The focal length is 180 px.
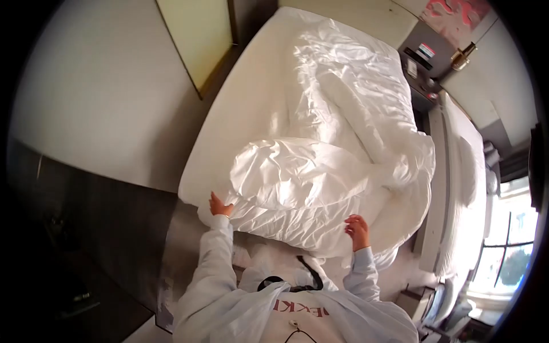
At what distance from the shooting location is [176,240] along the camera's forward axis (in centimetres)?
117.5

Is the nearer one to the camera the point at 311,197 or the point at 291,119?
the point at 311,197

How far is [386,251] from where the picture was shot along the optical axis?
64.8 centimetres

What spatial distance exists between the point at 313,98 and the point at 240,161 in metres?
0.460

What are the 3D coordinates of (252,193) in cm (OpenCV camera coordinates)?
(-8.6, 9.7, 66.5)

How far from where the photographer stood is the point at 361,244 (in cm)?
43.3

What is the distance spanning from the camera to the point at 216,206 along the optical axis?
625mm

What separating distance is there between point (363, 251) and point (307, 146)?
46.5 cm

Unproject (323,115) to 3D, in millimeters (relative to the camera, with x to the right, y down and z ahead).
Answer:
(224, -248, 776)

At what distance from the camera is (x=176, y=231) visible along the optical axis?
1180 millimetres

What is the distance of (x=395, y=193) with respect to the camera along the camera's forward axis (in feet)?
2.353

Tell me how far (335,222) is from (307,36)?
3.902 ft

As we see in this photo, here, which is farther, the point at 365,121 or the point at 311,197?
the point at 365,121

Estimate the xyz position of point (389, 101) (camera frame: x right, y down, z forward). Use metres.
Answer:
(0.757, -0.442, 0.921)

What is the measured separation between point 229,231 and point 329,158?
1.715 ft

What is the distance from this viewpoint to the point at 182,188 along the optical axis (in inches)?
31.51

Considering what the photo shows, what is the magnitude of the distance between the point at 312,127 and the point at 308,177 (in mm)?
222

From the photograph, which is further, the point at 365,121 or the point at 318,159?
the point at 365,121

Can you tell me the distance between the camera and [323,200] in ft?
2.355

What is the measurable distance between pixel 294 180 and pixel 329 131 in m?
0.288

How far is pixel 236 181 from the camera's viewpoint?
654 mm
